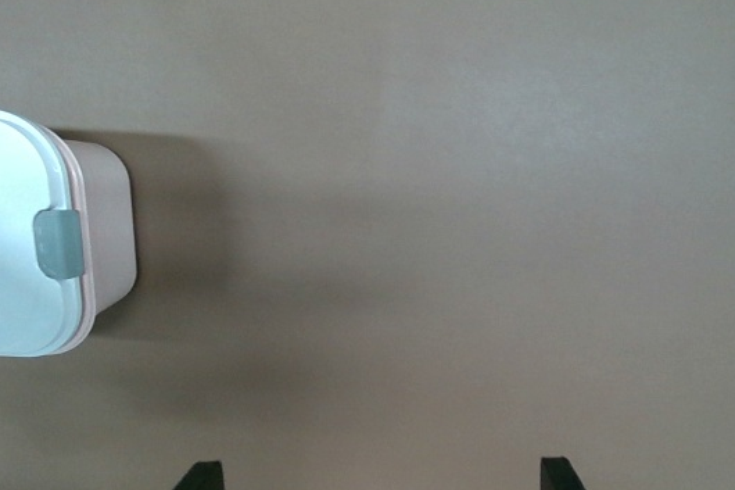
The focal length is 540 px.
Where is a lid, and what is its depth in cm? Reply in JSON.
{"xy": [25, 221], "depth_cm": 49.0}
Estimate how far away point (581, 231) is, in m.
0.647
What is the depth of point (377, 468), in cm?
73.1
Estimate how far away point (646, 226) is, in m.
0.642
